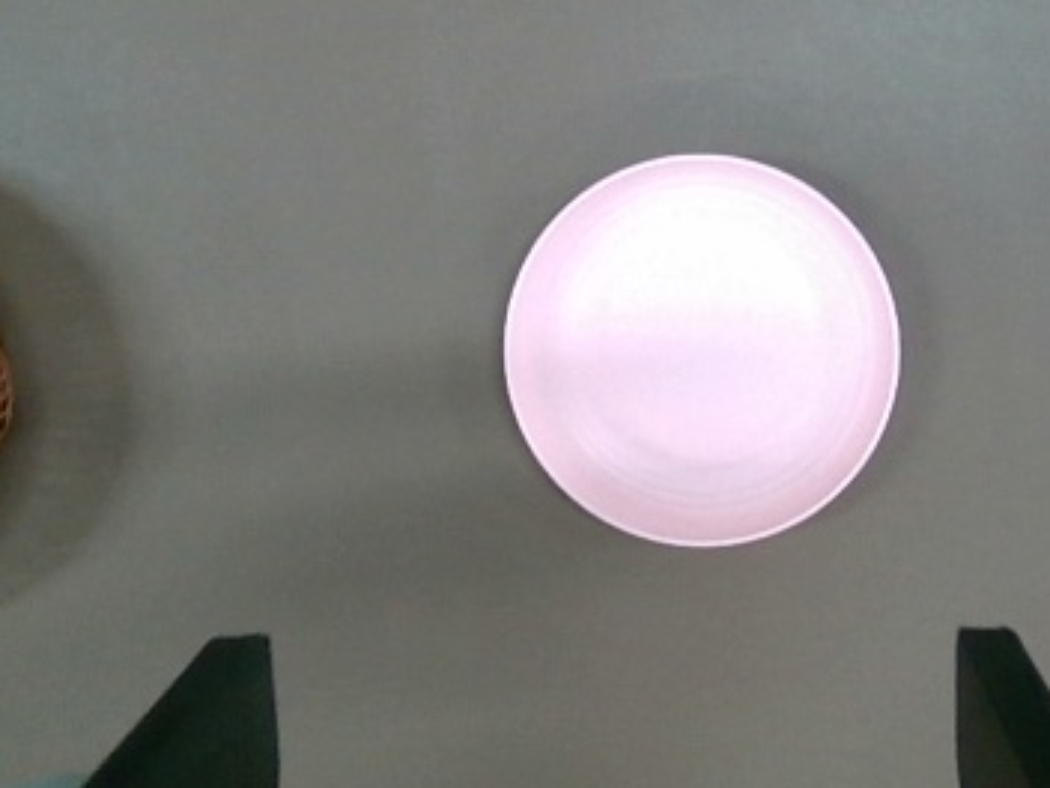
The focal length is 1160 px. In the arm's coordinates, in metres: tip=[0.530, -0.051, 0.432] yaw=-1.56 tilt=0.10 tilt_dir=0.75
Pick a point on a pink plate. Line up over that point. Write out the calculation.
Pink plate: pixel (702, 317)
Spot straight below the gripper: (718, 310)
Offset right in the image: about -0.008 m
Offset up in the image: about -0.004 m
Image right, in the arm's axes = (cos(yaw), sin(yaw)) = (cos(-1.56), sin(-1.56)) = (0.011, -1.000)
Image up, in the arm's axes = (-sin(yaw), cos(yaw)) = (1.000, 0.011)
Move = offset right * image right + offset up * image up = -0.008 * (0.011, -1.000) + (-0.004) * (1.000, 0.011) = (-0.004, 0.008) m
Target = tip + move = (0.530, -0.051) + (-0.004, 0.008) = (0.526, -0.043) m
Length of the move = sqrt((-0.004)^2 + 0.008^2) = 0.009 m
Lined up already (within 0.02 m)? 0.009 < 0.02, so yes
